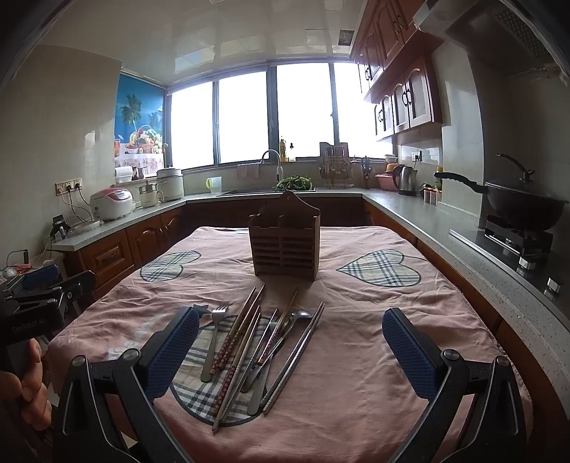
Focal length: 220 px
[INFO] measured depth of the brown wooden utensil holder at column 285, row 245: 464 millimeters
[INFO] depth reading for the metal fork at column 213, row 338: 301 millimeters
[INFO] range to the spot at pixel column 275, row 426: 169 millimeters
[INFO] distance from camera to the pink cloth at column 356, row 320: 320 millimeters
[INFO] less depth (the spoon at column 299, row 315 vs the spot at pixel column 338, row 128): the spoon at column 299, row 315
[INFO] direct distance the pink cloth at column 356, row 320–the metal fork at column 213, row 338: 224 millimeters
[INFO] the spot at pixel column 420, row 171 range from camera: 1510 millimeters
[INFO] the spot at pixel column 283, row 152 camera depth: 2018 millimeters
